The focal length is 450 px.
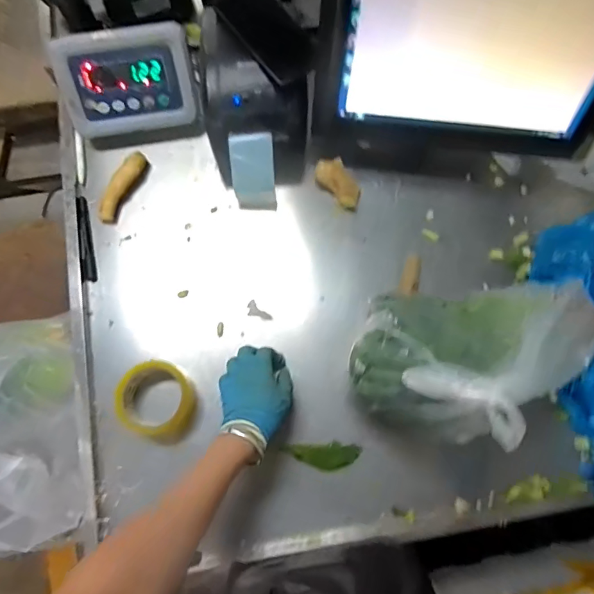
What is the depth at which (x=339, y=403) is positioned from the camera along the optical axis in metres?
0.66

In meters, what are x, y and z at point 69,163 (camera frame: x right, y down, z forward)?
(-0.362, -0.213, 0.721)

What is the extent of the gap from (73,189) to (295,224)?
0.35m

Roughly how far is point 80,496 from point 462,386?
506 millimetres

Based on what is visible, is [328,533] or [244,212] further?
[244,212]

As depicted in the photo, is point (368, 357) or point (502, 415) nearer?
point (502, 415)

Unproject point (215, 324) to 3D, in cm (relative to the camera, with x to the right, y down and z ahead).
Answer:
(-12.3, 4.2, 67.9)

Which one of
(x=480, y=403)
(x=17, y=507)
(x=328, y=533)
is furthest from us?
(x=328, y=533)

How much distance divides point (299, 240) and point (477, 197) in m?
0.30

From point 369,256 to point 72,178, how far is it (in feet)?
1.59

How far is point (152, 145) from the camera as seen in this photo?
73.5cm

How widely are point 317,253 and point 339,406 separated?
23.4cm

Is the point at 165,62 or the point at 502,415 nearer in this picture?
the point at 502,415

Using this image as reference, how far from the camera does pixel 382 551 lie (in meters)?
0.53

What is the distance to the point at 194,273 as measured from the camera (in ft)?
2.29

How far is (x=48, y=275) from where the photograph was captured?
38.28 inches

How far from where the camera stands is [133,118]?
713 mm

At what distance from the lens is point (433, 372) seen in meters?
0.48

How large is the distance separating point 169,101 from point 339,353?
0.47m

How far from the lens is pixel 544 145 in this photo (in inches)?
26.24

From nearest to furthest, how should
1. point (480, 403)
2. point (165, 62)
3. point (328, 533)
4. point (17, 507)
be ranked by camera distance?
1. point (480, 403)
2. point (17, 507)
3. point (328, 533)
4. point (165, 62)

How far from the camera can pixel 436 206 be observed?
734 mm

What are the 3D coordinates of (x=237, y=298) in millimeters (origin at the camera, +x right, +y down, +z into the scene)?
(-91, 2, 688)
